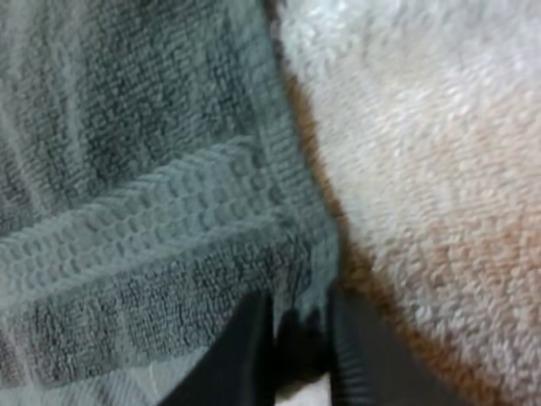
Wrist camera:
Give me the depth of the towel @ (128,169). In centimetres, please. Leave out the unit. 16.0
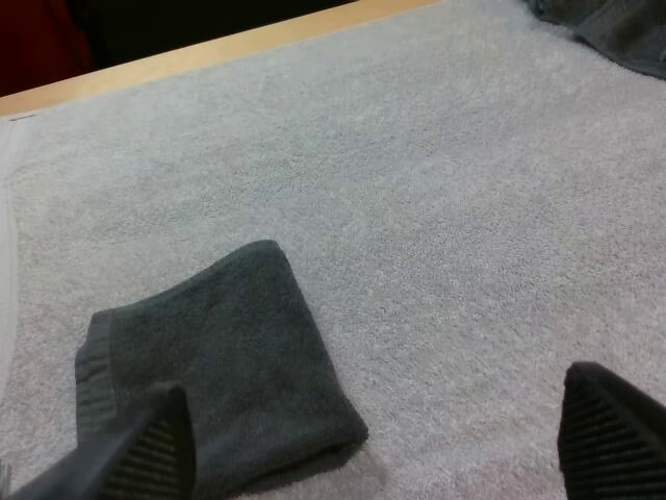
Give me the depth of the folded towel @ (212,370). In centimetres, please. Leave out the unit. 35.3
